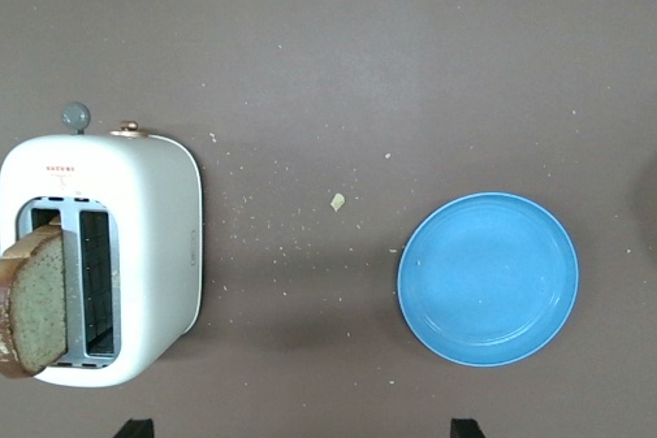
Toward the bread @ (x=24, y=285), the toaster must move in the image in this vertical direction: down.
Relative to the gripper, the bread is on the left.
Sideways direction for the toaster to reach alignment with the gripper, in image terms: right.
